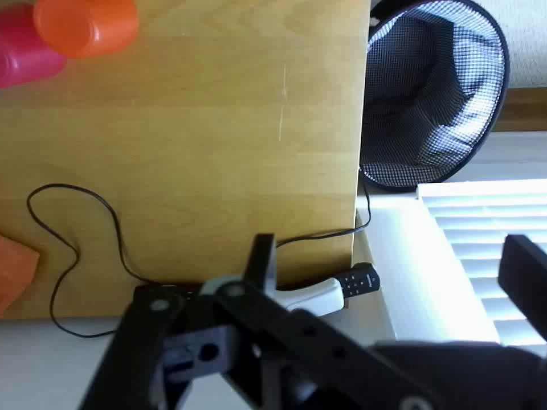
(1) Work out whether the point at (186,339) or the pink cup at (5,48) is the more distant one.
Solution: The pink cup at (5,48)
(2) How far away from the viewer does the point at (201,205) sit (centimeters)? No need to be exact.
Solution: About 58 cm
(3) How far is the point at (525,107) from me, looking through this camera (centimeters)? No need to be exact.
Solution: About 122 cm
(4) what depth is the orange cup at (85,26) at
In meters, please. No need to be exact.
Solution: About 0.38 m
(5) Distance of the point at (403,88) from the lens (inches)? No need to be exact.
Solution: About 38 in
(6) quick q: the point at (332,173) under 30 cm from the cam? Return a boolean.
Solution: False
